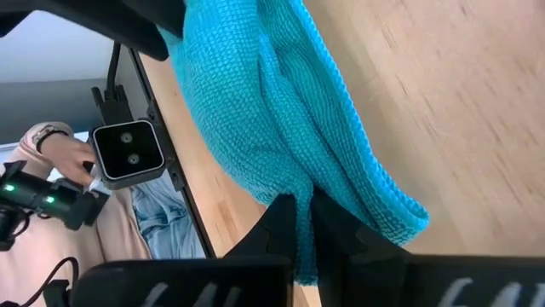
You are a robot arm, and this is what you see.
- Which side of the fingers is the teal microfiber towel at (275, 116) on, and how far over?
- From here, 11 millimeters left.
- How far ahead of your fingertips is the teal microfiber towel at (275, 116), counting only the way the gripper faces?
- That'd be 6 millimeters.
